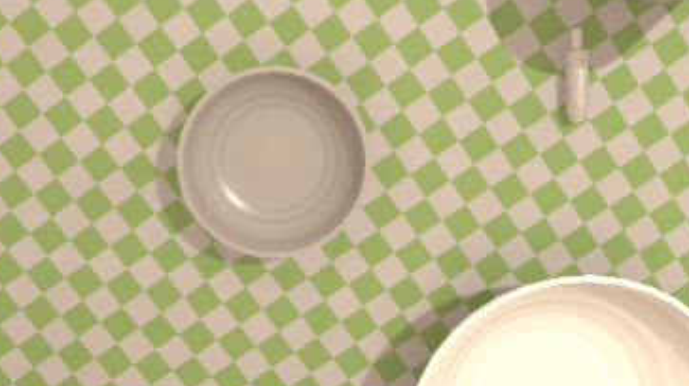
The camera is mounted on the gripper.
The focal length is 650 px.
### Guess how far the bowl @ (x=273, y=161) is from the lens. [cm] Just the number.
32.9

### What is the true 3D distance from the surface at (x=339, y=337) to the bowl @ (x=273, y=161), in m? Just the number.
0.103

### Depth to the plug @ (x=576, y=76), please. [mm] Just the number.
332

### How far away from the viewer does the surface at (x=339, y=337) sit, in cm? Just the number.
35.5

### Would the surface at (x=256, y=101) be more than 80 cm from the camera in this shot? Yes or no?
No

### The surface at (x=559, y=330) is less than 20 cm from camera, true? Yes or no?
No

